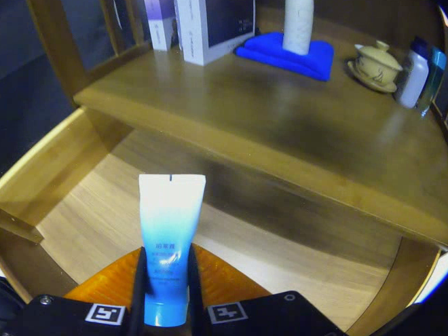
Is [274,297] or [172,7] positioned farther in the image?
[172,7]

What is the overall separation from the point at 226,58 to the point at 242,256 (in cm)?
28.5

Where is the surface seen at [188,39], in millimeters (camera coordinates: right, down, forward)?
(-33, -183, 232)

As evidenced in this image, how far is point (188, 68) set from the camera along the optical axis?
0.251 metres

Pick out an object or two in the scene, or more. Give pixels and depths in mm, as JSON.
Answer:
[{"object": "blue tube", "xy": [169, 229], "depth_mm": 124}, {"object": "open drawer", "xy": [104, 201], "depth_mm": 247}, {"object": "countertop", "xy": [267, 113], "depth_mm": 201}]

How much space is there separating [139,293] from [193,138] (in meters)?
0.134

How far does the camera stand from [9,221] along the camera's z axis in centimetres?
15.3

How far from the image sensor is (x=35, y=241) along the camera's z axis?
188mm

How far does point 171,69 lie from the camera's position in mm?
248

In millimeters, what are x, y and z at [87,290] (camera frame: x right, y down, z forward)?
(-55, 66, 71)

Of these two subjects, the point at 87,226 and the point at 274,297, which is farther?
the point at 87,226

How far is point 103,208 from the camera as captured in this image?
0.242 metres

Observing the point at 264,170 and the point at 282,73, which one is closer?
the point at 264,170

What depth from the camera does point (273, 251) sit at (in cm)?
23.3

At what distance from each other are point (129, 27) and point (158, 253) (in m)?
0.320

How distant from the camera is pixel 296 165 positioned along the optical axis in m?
0.165

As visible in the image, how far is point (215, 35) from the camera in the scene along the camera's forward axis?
0.785 feet

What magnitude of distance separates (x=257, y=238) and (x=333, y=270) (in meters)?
0.114
